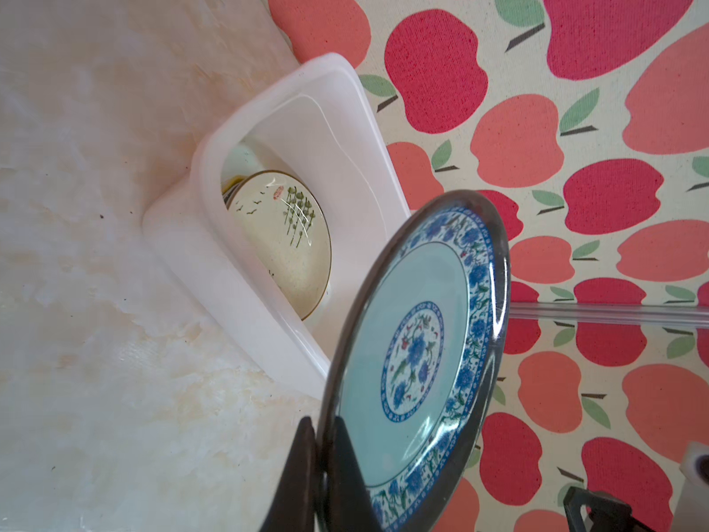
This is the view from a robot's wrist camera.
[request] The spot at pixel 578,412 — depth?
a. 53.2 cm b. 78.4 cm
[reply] b
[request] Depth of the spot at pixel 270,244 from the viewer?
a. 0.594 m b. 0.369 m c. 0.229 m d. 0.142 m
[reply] b
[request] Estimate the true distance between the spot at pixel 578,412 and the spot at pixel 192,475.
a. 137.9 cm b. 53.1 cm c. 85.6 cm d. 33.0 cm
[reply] c
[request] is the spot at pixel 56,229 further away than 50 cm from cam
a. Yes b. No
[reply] b
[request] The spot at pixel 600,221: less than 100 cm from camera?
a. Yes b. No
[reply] a
